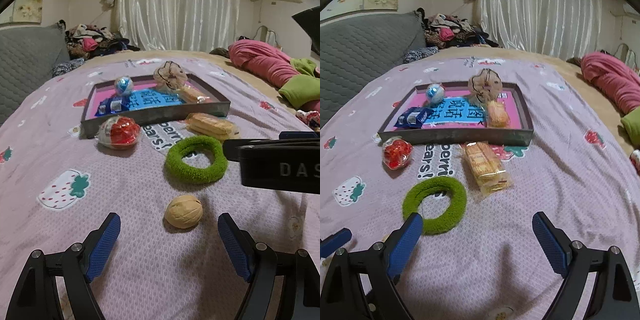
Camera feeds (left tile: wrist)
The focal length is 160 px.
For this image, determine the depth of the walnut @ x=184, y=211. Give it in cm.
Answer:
It's roughly 13 cm from the lens.
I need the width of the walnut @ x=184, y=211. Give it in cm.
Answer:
Something like 3 cm.
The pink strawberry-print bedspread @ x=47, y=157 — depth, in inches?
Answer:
Maybe 8 in.
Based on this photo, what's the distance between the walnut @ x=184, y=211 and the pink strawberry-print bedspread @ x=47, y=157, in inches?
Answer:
Close to 10 in.
